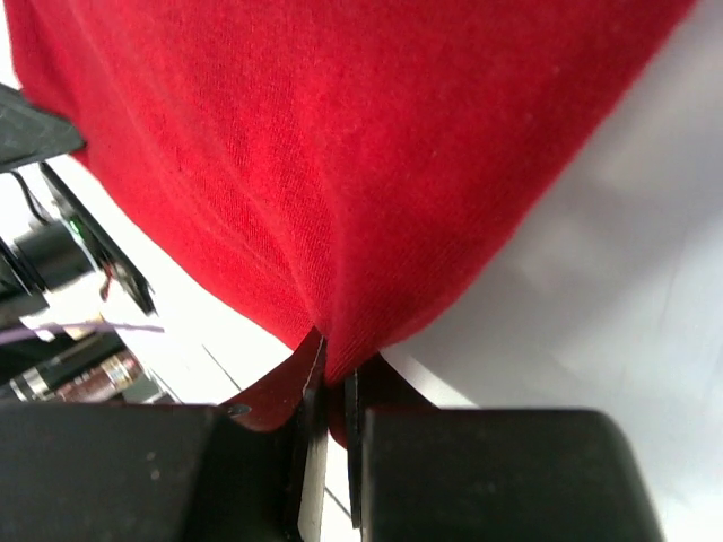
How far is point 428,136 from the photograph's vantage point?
3.44 inches

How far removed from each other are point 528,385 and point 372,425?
3.49 inches

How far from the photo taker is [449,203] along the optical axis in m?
0.090

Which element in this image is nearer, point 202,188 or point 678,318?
point 678,318

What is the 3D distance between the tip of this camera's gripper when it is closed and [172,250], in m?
0.095

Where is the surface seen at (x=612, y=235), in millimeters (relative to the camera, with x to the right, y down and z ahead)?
(43, -7, 76)

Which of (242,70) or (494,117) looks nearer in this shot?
(494,117)

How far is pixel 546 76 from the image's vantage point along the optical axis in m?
0.069

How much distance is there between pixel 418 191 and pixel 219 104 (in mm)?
73

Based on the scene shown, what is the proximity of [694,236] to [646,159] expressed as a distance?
14mm

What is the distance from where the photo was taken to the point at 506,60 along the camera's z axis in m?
0.072

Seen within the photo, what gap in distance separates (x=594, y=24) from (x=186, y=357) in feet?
1.531

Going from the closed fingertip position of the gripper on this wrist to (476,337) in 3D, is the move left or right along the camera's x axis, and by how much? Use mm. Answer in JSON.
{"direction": "right", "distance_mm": 36}

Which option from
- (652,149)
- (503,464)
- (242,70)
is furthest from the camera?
(242,70)

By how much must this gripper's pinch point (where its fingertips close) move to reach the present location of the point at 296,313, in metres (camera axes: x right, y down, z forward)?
(-0.017, -0.004, 0.009)

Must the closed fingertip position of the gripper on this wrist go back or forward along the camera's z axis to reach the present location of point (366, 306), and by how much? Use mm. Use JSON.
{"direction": "back", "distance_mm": 46}

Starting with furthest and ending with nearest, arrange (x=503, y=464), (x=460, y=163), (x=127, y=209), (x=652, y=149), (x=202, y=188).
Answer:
(x=127, y=209)
(x=202, y=188)
(x=460, y=163)
(x=652, y=149)
(x=503, y=464)

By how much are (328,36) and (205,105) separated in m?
0.058

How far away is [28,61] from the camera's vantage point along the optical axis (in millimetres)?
194

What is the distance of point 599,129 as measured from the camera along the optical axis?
68 mm

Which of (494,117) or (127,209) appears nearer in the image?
(494,117)

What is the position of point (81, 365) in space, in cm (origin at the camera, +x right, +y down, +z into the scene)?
(-55.7, 17.4, 87.1)

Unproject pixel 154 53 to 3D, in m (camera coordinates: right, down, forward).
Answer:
(-0.066, -0.071, 0.139)

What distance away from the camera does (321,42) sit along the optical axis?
94mm

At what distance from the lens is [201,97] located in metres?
0.133

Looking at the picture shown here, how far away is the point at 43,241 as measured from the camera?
1.394ft

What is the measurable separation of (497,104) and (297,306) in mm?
101
